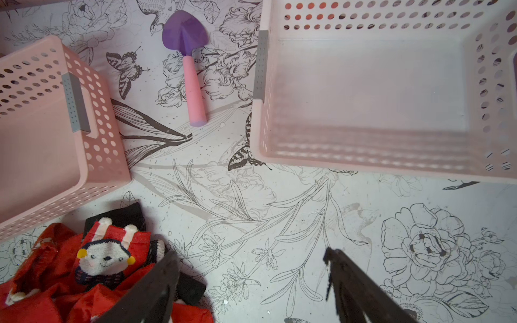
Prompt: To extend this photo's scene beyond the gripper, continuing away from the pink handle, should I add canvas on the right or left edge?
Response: right

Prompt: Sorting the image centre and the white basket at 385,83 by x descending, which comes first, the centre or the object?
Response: the object

